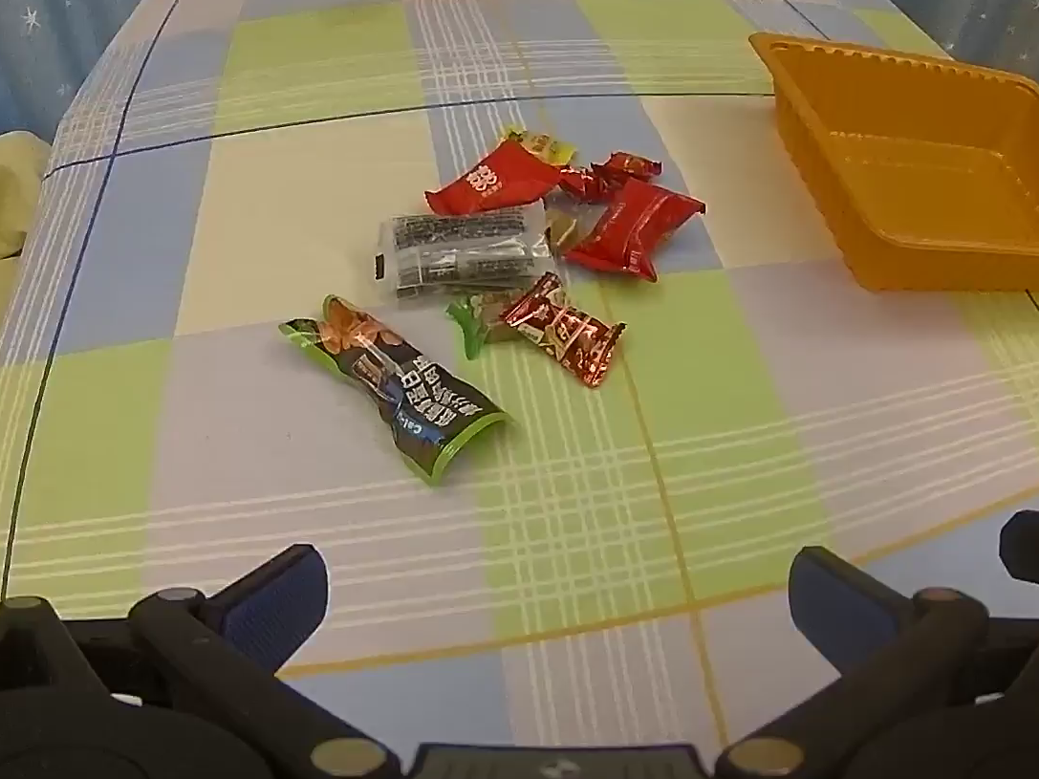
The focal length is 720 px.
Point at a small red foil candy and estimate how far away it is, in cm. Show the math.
Location: (648, 212)
Endpoints: (606, 272), (664, 188)
Span in the image = √((664 − 606)² + (272 − 188)²) = 102 px
Real span ≈ 5.5 cm
Distance from the camera = focal length × real span ÷ span in the image = 720 × 5.5 ÷ 102 = 38.8 cm
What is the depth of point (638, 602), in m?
0.273
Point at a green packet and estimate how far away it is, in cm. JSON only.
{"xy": [430, 410], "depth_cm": 29.8}
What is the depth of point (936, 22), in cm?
93.8
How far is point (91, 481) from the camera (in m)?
0.277
